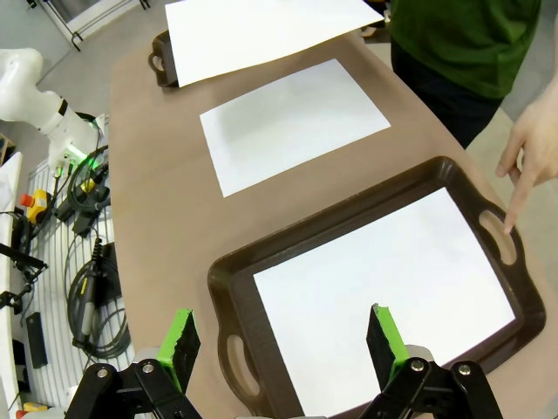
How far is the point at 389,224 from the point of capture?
0.408 meters

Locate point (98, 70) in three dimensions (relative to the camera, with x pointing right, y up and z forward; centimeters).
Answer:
(-197.5, 161.7, 275.5)

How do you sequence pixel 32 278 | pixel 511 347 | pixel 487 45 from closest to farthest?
pixel 511 347
pixel 487 45
pixel 32 278

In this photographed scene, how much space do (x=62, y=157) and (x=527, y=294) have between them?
3.675ft

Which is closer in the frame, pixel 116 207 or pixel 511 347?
pixel 511 347

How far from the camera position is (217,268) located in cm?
41.9

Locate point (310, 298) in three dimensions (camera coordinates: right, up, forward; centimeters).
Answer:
(3.9, -10.2, 39.2)

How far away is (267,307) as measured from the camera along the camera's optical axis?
0.400m

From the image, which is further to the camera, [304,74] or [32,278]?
[32,278]

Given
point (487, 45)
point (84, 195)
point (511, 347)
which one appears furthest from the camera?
point (84, 195)

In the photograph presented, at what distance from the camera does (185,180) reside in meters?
0.529

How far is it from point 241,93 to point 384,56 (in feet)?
5.261

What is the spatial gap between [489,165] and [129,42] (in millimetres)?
3576

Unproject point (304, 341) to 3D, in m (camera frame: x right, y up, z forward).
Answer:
(0.030, -0.152, 0.370)

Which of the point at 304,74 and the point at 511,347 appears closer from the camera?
the point at 511,347

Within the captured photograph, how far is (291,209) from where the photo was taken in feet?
1.504

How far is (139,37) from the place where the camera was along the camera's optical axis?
282.9 cm

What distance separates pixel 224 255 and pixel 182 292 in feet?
0.279

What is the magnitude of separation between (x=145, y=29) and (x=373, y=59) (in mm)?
3467

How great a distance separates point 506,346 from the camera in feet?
0.981

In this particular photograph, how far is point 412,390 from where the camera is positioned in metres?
0.084

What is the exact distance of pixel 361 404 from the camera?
1.048 feet

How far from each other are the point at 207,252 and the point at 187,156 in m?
0.197
